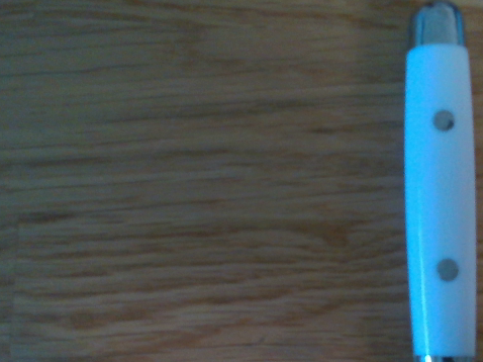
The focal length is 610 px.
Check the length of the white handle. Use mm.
Best guess, 71 mm.
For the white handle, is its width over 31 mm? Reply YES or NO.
NO
